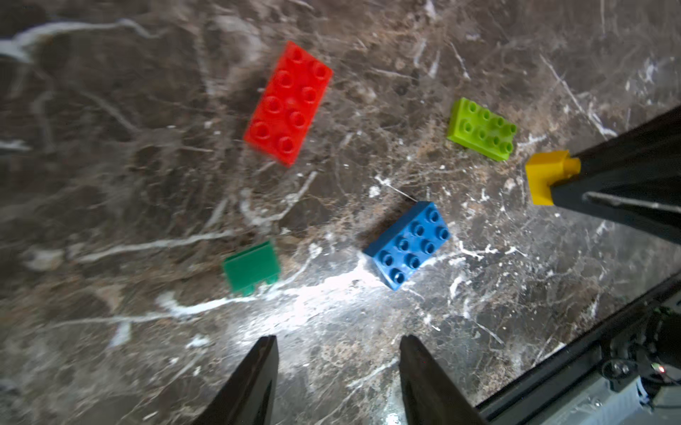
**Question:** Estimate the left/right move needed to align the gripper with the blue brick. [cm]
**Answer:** 5.1 centimeters to the right.

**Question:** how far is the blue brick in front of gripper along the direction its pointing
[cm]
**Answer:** 8.4 centimeters.

